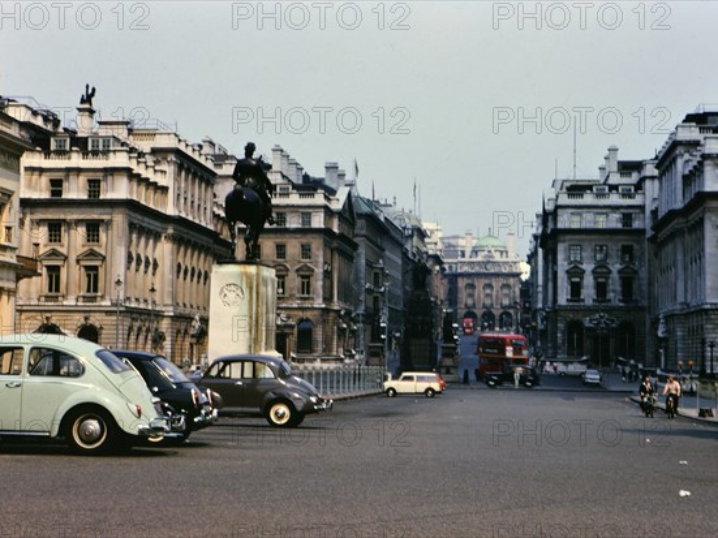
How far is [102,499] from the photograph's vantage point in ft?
44.5

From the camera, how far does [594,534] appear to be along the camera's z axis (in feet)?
39.0

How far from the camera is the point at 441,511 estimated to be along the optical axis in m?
13.3

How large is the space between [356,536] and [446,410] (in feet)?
102

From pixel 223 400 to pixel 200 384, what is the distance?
0.70 metres

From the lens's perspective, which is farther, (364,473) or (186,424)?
(186,424)

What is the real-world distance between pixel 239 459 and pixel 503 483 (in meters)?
4.90

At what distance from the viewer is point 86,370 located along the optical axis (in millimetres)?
18721

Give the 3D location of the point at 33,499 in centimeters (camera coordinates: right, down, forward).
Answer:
(-370, 262, 1346)

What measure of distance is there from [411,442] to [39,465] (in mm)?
9216

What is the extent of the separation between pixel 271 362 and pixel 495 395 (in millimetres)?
37659

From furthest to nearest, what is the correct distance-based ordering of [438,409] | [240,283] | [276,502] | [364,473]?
[438,409] > [240,283] > [364,473] > [276,502]

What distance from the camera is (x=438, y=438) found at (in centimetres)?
2592

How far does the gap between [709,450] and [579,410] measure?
2012cm

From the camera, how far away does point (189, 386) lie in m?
22.7

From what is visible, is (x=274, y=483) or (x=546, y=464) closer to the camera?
(x=274, y=483)

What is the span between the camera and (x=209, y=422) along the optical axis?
885 inches

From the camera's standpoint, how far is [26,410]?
1869cm

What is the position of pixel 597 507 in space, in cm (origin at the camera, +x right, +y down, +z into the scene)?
(281, 281, 1398)

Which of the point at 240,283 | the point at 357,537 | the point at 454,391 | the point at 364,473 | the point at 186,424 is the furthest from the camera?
the point at 454,391

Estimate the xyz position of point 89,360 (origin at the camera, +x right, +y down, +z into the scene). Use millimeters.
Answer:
(-4275, 1446, 18799)

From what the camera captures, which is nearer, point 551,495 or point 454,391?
point 551,495

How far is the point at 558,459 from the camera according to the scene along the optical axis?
809 inches
